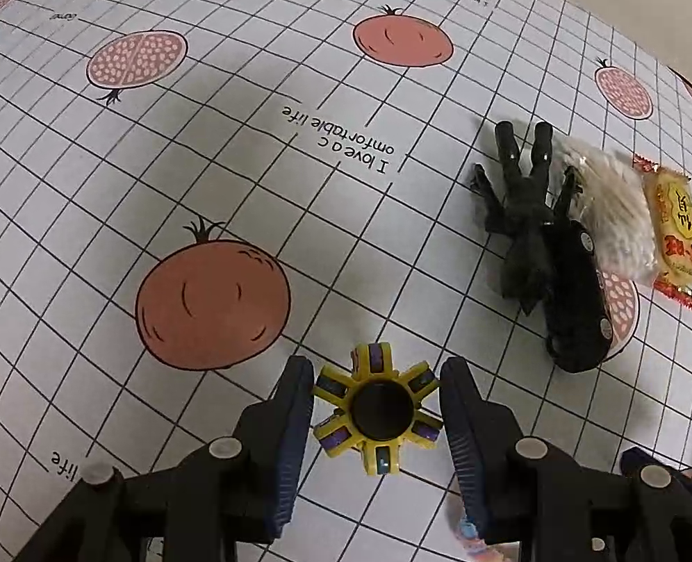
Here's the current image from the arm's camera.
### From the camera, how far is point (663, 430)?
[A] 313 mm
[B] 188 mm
[B] 188 mm

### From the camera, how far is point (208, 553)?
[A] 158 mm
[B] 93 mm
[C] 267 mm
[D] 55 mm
[D] 55 mm

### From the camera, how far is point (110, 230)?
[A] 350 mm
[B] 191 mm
[B] 191 mm

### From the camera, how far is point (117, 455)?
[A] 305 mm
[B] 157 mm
[B] 157 mm

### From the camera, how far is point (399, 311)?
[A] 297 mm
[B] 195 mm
[B] 195 mm

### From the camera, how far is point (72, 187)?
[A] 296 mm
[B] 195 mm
[B] 195 mm

